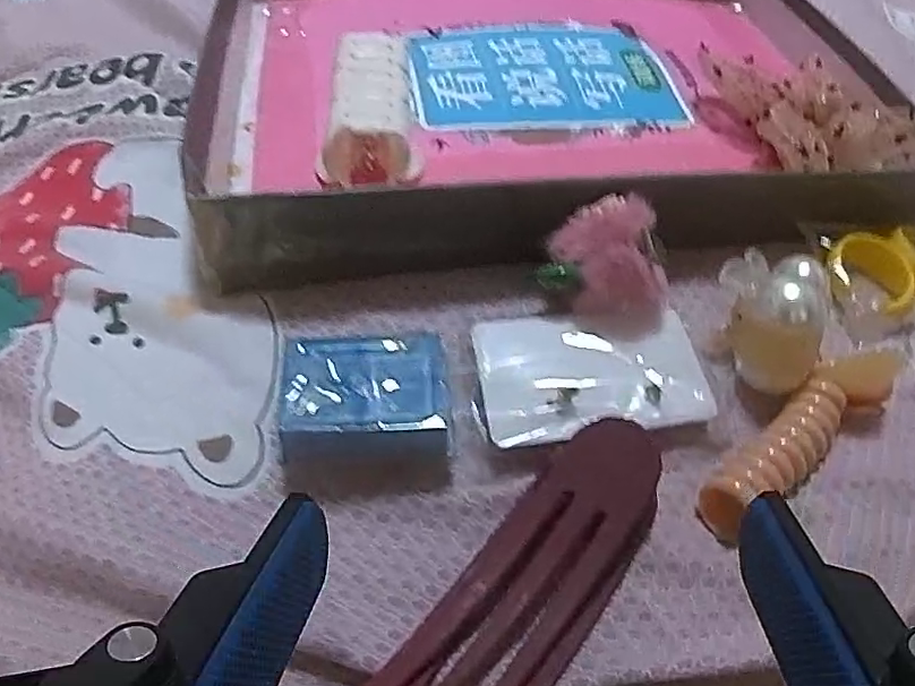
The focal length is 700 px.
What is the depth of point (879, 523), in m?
0.180
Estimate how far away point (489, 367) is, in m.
0.188
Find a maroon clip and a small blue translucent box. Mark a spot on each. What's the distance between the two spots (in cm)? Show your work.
Maroon clip: at (545, 574), depth ≈ 15.3 cm
Small blue translucent box: at (357, 395), depth ≈ 16.3 cm
Gap in the image plane ≈ 6.0 cm
Depth gap = 16.3 - 15.3 = 1.0 cm
Distance = sqrt(gap in the image plane^2 + depth gap^2) = sqrt(6.0^2 + 1.0^2) = 6.1 cm
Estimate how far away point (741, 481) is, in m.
0.173
